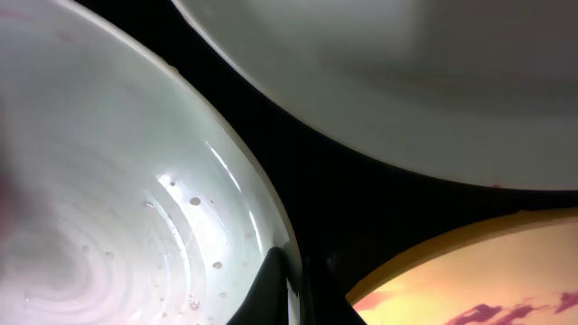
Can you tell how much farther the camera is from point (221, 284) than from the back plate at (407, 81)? 0.028 m
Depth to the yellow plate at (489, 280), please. 0.087 m
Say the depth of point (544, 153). 0.074 m
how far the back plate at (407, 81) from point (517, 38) 0.028 m
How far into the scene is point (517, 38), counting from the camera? 0.071 m
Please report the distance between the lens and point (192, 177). 0.087 m
